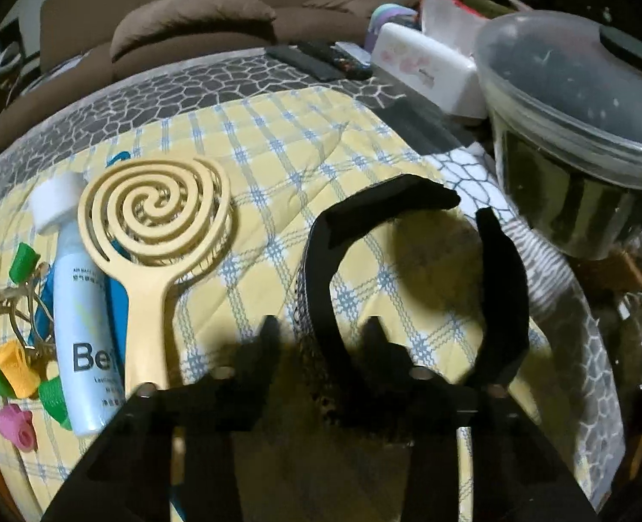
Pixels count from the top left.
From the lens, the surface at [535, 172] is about 7 cm away.
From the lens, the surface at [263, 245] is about 14 cm away.
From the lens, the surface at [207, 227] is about 12 cm away.
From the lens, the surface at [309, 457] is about 9 cm away.
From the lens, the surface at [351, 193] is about 17 cm away.
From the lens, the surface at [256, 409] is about 7 cm away.
